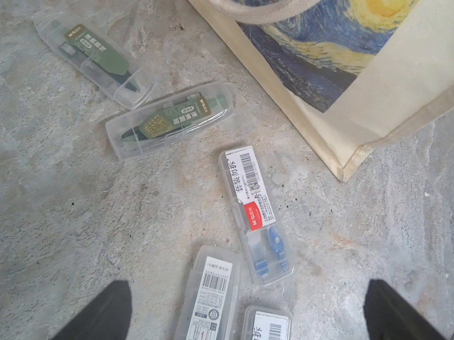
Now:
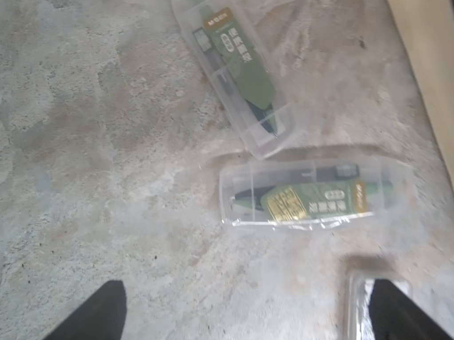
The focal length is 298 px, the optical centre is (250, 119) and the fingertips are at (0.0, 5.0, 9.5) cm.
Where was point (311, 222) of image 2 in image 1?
[178, 131]
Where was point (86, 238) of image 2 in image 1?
[8, 212]
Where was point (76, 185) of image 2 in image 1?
out of view
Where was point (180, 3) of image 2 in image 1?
[44, 31]
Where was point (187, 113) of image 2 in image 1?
[71, 100]
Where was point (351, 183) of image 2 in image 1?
[196, 100]
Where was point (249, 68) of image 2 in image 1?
[105, 54]
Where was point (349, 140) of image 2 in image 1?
[192, 83]
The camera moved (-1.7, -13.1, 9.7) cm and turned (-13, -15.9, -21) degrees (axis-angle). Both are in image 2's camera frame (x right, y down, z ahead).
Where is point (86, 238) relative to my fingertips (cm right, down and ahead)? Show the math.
Same point in image 1: (8, 212)
Lens distortion: small
Corrected for the turn = (8, 212) rotated by (13, 15.9, 21) degrees = (121, 71)
Shift in y = 71 - 238 = -167 px
Pixels from centre = 71 - 119 = -48 px
Depth = (focal length * move down - pixels from centre * move ahead) / shift = (298 * (-13.1) - (-48) * 9.7) / (-167) = (-3903.8 - (-465.6)) / (-167) = -3438.2 / (-167) = 20.6 cm
Right of the camera ≈ -11.3 cm
Down from the camera ≈ 7.6 cm
Offset = (right, down, depth) - fingertips = (-11.3, 7.6, 20.6) - (0.0, 5.0, 9.5) = (-11.3, 2.6, 11.1) cm
Between the fingers? no
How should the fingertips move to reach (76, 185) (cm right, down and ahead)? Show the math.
Same point in image 1: out of view, so can't triangulate
Depth ≈ 20.8 cm
Right of the camera ≈ -12.2 cm
Down from the camera ≈ 4.3 cm
Offset = (right, down, depth) - fingertips = (-12.2, 4.3, 20.8) - (0.0, 5.0, 9.5) = (-12.2, -0.7, 11.3) cm
Between the fingers? no
